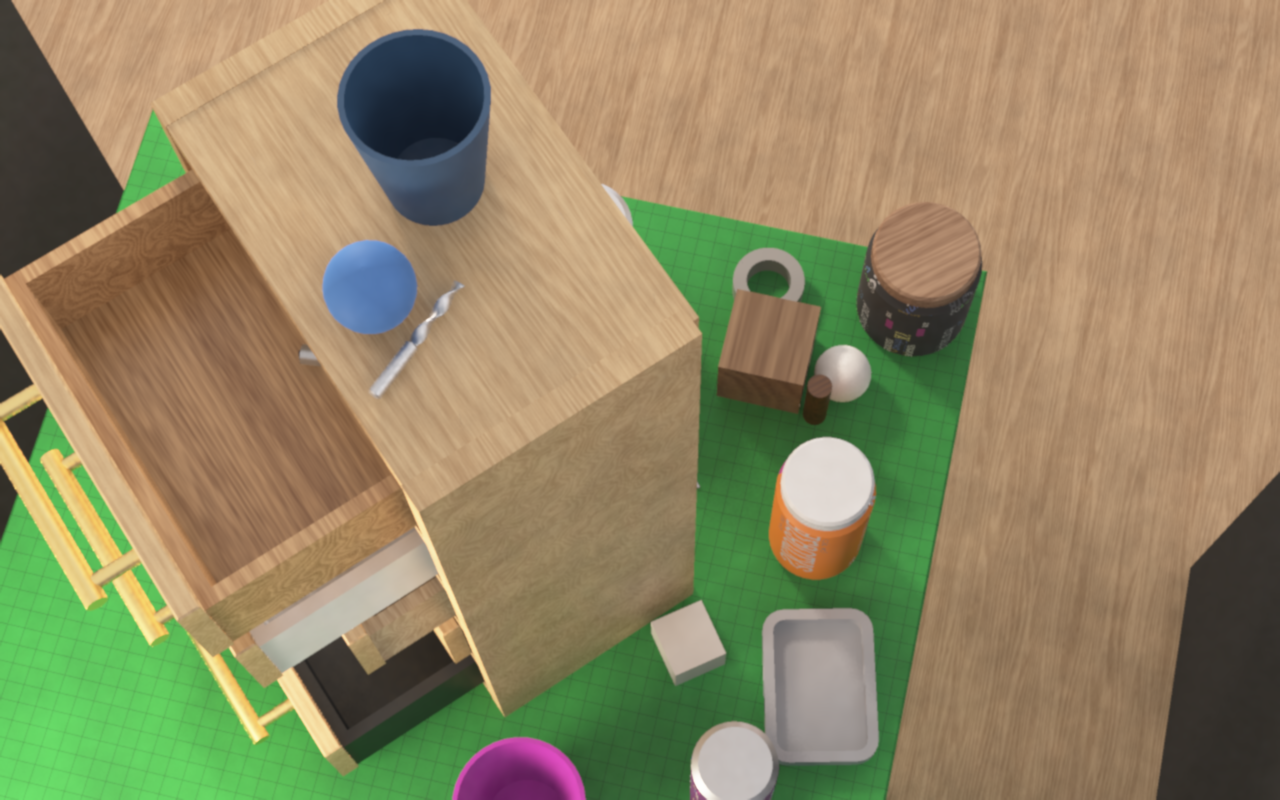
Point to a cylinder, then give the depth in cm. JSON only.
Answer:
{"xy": [817, 399], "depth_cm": 138.4}

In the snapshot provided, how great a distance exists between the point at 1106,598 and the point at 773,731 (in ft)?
2.555

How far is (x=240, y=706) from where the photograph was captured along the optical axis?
1313 mm

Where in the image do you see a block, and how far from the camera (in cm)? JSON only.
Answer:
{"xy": [688, 643], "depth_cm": 134.9}

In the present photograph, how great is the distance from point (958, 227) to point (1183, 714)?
74.7 cm

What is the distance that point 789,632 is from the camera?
138.2cm

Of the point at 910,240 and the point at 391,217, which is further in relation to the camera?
the point at 910,240

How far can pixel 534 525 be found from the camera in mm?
1033

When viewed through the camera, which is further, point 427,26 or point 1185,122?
point 1185,122

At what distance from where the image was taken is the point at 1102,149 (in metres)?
2.197

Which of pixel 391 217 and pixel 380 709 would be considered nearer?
pixel 391 217

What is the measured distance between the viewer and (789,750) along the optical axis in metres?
1.355

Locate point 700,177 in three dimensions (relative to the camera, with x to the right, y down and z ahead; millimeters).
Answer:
(66, -241, 2193)

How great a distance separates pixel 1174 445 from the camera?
2.082m

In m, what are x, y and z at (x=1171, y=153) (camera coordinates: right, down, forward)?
(0.576, -0.267, 2.194)

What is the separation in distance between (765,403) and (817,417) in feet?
0.130

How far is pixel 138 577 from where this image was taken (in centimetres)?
140.6

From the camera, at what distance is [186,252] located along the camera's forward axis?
1.051m

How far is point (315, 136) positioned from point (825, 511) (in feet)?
1.488
